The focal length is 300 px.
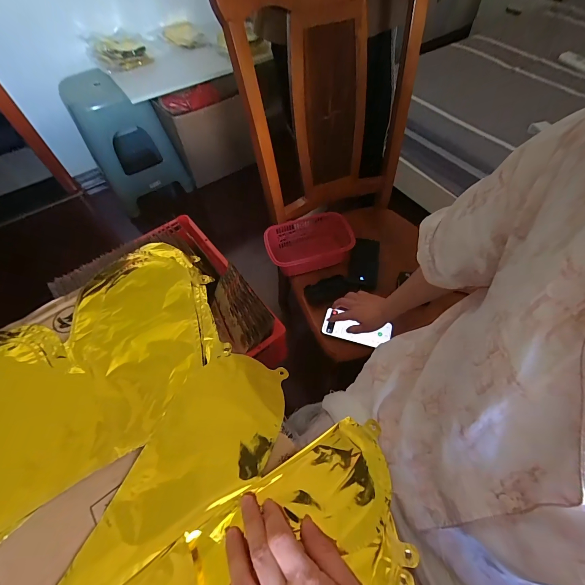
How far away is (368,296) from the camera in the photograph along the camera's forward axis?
0.64 meters

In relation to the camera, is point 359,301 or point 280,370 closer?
point 280,370

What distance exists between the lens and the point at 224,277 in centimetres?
69.6

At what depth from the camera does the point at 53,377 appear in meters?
0.32

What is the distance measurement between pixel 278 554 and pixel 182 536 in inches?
3.53

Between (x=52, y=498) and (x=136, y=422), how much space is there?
0.09 m

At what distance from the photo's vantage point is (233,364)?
1.090ft

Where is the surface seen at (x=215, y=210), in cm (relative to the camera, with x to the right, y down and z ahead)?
(-42.4, -45.3, 168.0)

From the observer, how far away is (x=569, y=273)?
19.9cm

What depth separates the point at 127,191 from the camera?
157.8cm

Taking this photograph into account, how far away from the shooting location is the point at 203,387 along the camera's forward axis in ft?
1.04

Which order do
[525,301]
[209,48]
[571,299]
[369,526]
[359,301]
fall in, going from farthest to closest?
[209,48]
[359,301]
[369,526]
[525,301]
[571,299]

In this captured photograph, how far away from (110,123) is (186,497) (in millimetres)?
1543

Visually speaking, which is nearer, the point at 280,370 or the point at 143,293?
the point at 280,370

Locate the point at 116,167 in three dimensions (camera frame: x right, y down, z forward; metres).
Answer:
(-0.865, -0.610, 1.501)

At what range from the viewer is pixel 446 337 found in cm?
36.8

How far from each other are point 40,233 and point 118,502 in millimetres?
1950

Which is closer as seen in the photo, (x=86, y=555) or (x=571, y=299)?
(x=571, y=299)

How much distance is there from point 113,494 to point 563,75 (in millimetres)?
2462

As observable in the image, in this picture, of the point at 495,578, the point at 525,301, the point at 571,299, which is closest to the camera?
the point at 571,299

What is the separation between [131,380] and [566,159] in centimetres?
41.7

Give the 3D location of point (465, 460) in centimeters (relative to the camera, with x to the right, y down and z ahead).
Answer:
(17.4, 16.9, 30.0)

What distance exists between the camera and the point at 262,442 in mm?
287
